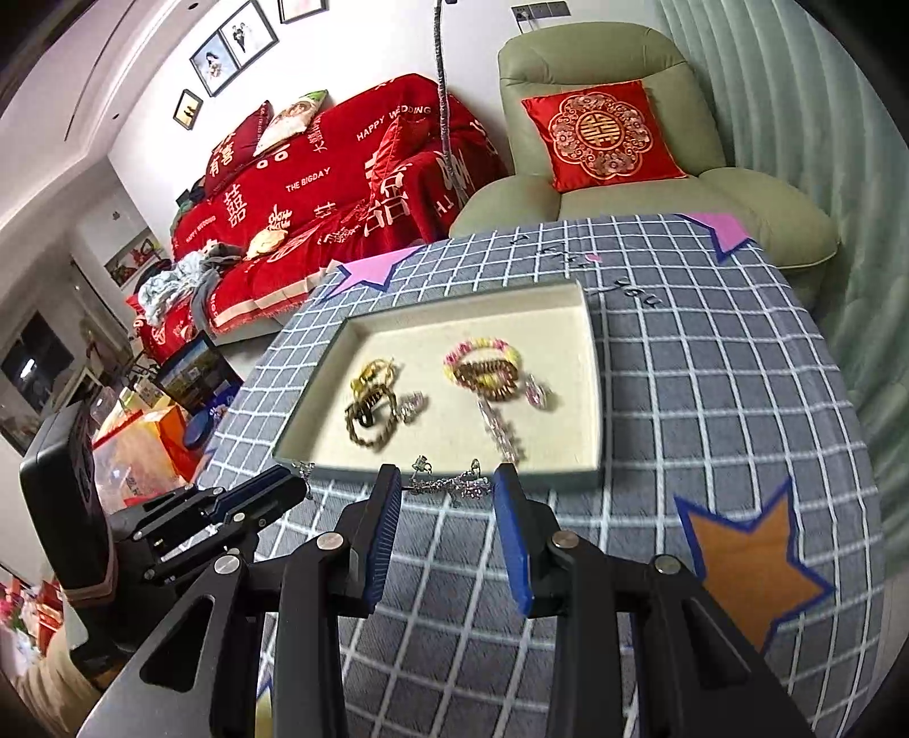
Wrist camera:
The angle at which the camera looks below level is 42°.
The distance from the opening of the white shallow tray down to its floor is 0.028 metres.
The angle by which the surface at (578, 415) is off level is 0°.
